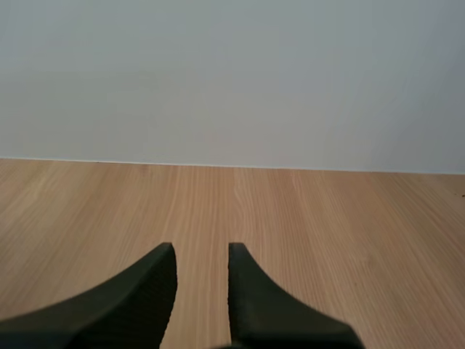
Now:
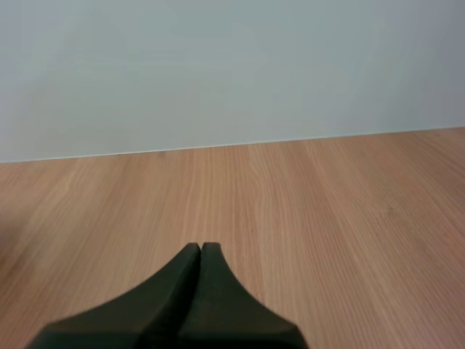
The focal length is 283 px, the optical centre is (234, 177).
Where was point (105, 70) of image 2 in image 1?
[93, 75]
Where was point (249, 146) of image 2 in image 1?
[235, 170]
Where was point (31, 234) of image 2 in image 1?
out of view
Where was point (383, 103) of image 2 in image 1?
[373, 143]
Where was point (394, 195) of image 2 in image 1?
[375, 241]
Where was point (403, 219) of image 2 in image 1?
[382, 270]
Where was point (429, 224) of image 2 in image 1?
[407, 278]
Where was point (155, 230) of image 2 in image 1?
[127, 256]
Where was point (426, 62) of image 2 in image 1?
[418, 110]
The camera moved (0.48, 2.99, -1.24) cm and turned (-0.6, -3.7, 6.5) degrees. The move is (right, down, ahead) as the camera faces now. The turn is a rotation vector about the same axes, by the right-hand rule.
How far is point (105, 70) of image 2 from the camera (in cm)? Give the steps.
In image 1: (93, 75)
Lens distortion: small
Corrected for the turn = (93, 75) rotated by (0.6, 3.7, -6.5) degrees = (104, 90)
Disparity in y = 90 - 70 = 20 px
Pixels from centre = 90 - 177 = -87 px
Depth = (focal length * move down - pixels from centre * move ahead) / disparity = (283 * 2.99 - (-87) * (-1.24)) / 20 = (846.17 - 107.88) / 20 = 738.29 / 20 = 36.9 cm
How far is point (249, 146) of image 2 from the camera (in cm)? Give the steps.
In image 1: (235, 170)
Lens distortion: small
Corrected for the turn = (235, 170) rotated by (0.6, 3.7, -6.5) degrees = (252, 166)
Disparity in y = 166 - 146 = 20 px
Pixels from centre = 166 - 177 = -11 px
Depth = (focal length * move down - pixels from centre * move ahead) / disparity = (283 * 2.99 - (-11) * (-1.24)) / 20 = (846.17 - 13.64) / 20 = 832.53 / 20 = 41.6 cm
